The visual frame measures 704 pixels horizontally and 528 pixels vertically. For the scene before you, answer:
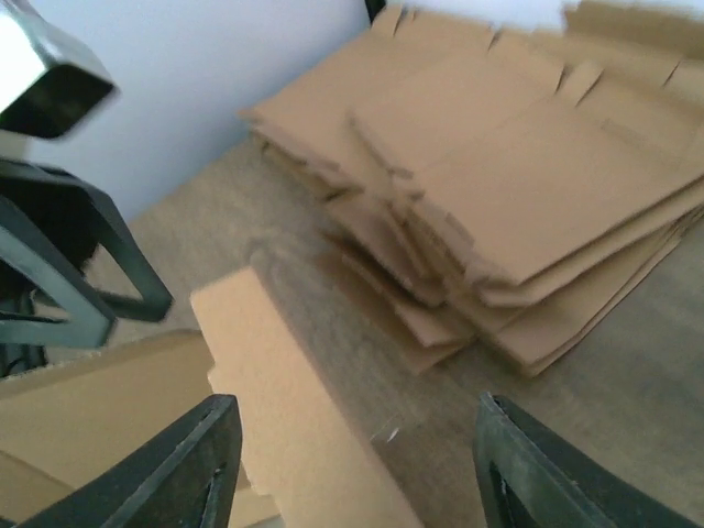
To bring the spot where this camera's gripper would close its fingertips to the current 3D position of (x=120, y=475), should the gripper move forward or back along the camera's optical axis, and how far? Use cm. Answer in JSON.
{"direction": "back", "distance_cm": 3.5}

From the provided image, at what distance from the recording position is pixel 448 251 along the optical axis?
380 mm

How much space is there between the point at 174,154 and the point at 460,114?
1.495ft

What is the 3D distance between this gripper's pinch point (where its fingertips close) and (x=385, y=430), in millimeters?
281

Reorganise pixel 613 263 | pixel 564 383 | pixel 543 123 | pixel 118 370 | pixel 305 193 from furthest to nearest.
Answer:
pixel 305 193, pixel 543 123, pixel 613 263, pixel 564 383, pixel 118 370

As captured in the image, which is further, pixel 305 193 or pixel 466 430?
pixel 305 193

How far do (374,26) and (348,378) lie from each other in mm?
618

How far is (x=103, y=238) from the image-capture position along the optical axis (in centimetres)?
21.5

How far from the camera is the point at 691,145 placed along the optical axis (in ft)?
1.257

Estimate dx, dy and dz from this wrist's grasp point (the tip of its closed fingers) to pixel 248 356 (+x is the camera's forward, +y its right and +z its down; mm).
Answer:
(60, -38, -1)

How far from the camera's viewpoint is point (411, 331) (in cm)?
37.4

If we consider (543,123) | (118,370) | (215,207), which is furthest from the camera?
(215,207)

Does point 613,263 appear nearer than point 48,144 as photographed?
Yes

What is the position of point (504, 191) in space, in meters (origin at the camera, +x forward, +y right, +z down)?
(0.439, 0.158, -0.074)

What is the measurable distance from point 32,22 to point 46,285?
0.331ft

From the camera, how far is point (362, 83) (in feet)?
2.127

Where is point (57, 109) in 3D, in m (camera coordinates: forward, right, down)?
(0.184, -0.126, -0.067)

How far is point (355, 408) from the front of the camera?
1.224 ft

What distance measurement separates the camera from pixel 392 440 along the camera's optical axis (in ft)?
1.143

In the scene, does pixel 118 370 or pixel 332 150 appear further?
pixel 332 150

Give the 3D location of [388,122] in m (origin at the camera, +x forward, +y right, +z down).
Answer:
(0.554, 0.050, -0.183)

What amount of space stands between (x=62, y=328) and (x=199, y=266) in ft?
1.233

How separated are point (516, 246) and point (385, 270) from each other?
0.406ft

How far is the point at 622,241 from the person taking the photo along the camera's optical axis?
1.165 feet

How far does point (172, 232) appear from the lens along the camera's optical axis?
23.38 inches

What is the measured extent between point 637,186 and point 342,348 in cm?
31.2

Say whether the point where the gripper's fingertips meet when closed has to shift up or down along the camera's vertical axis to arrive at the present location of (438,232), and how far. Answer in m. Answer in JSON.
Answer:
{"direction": "up", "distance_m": 0.063}
